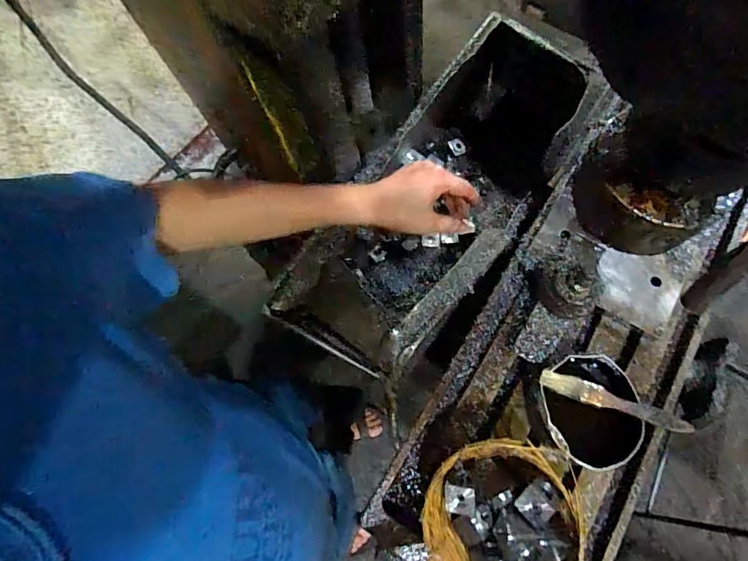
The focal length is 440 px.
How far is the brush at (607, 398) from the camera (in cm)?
43.7
